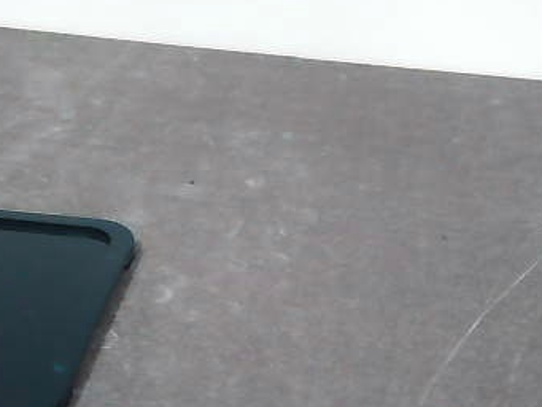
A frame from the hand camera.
Operator: Tell me if the spot at x=437, y=358 is farther away than the spot at x=97, y=88.
Robot: No.
Operator: Distance of the spot at x=73, y=202 from the lens?
Robot: The spot at x=73, y=202 sits about 425 millimeters away.
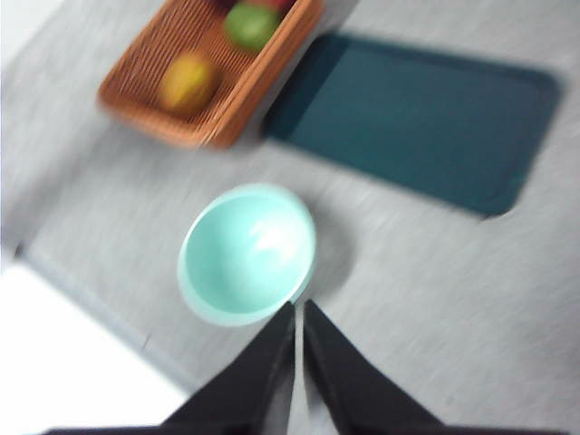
Operator: Tell me if the spot at x=251, y=369 is farther away than the spot at x=30, y=328.
Robot: No.
Operator: Distance of the dark tray located at x=417, y=119 from the lens?
Robot: The dark tray located at x=417, y=119 sits about 404 millimeters away.
